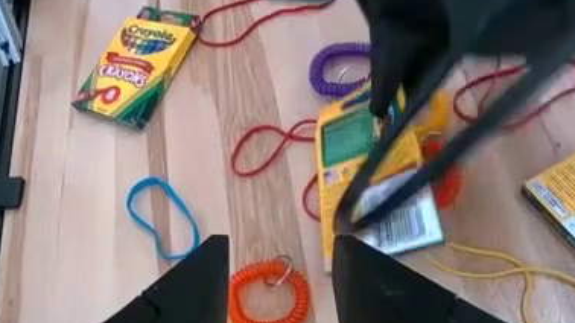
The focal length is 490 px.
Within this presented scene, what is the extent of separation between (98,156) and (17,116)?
0.341ft

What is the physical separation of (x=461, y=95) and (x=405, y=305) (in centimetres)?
30.2

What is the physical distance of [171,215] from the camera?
1.141 ft

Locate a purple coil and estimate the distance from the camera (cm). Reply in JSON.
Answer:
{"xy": [339, 70], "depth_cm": 37.7}

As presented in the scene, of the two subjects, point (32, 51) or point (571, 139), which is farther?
point (32, 51)

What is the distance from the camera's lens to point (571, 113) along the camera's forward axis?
1.087 feet

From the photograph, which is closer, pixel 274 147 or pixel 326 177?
pixel 326 177

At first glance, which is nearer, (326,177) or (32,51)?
(326,177)

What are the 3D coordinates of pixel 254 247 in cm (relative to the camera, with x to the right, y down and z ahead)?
(-2.2, 5.7, 32.6)

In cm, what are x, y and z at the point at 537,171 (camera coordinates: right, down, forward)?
(15.1, 0.6, 31.8)

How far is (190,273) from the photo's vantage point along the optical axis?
82mm

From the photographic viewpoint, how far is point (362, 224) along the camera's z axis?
0.898ft

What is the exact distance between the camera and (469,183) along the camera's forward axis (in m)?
0.322

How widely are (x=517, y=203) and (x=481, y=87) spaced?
85 mm

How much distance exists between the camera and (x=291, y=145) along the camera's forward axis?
357 mm

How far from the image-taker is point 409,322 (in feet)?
0.228

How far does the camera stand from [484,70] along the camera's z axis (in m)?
0.356

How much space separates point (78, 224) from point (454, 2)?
291 millimetres
